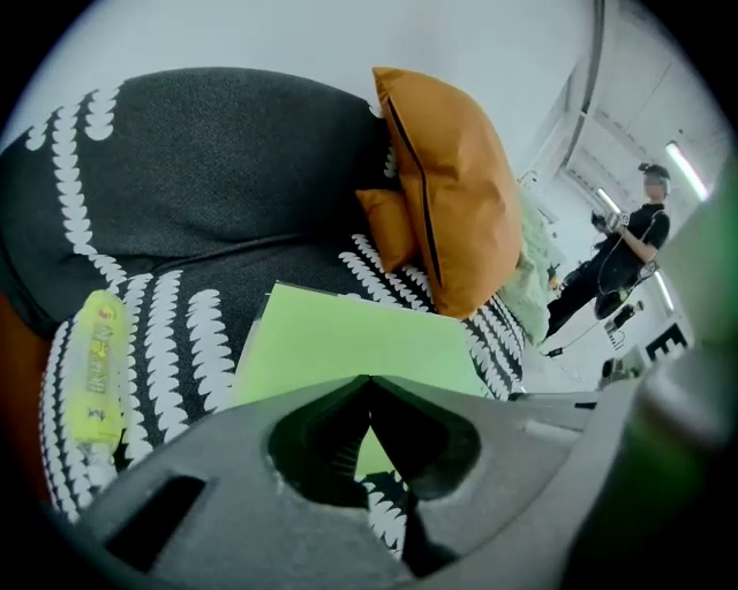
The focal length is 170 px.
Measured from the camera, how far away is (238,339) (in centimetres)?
17.1

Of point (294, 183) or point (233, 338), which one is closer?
point (233, 338)

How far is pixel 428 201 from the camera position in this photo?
0.941ft

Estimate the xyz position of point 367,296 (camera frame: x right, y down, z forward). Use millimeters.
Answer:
(-5, 8, 299)

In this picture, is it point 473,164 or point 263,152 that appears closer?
point 263,152

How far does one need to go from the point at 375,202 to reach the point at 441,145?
16.9 centimetres

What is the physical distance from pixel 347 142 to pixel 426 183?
0.170 m

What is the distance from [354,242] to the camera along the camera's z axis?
0.411m

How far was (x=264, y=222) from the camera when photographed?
10.73 inches

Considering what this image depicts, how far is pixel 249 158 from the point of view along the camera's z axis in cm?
19.3

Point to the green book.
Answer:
(346,341)

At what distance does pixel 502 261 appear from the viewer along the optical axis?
30.4cm

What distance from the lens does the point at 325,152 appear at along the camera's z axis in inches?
10.30

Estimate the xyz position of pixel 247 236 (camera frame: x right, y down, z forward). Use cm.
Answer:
(-21.8, -9.9, 26.5)

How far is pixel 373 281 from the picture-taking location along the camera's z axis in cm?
33.2

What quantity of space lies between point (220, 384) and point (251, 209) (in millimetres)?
261

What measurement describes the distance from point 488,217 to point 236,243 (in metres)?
0.453

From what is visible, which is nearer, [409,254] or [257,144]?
[257,144]
